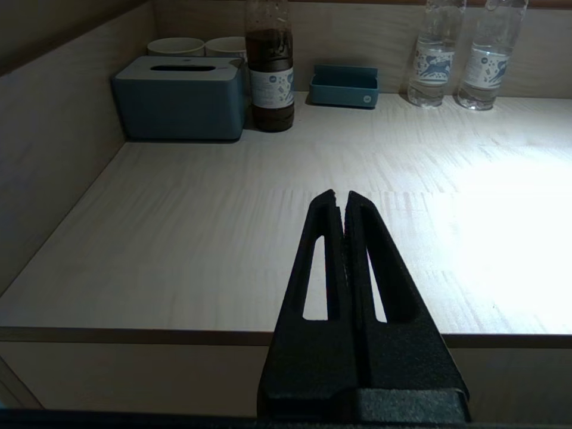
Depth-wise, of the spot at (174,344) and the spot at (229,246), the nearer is the spot at (174,344).
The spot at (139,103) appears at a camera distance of 532mm.
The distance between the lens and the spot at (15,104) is 353mm.
